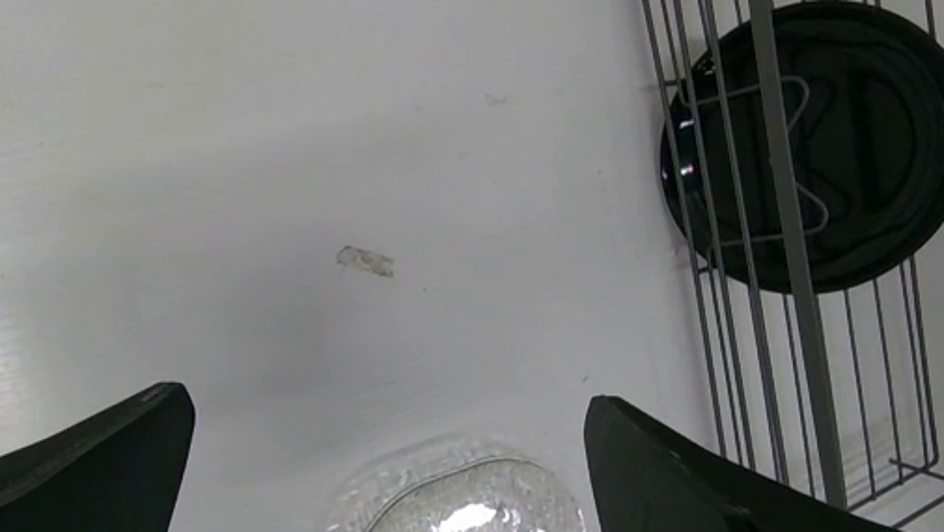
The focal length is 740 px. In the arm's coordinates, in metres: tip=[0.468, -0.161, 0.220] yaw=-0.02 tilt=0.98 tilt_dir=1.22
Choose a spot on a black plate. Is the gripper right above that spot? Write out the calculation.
Black plate: at (881, 137)
Spot straight below the gripper: (209, 366)
Gap right in the image: about 0.302 m
Gap up in the image: about 0.114 m
Image right, in the arm's axes = (cos(yaw), sin(yaw)) = (cos(-0.02), sin(-0.02)) = (1.000, -0.020)
Image up, in the arm's axes = (-sin(yaw), cos(yaw)) = (0.020, 1.000)
Move = gap right * image right + gap up * image up = 0.302 * (1.000, -0.020) + 0.114 * (0.020, 1.000) = (0.304, 0.108) m
Goal = tip + move = (0.468, -0.161) + (0.304, 0.108) = (0.772, -0.053) m
Length of the move = sqrt(0.304^2 + 0.108^2) = 0.323 m
Lined up (within 0.02 m)? 0.323 >= 0.02, so no
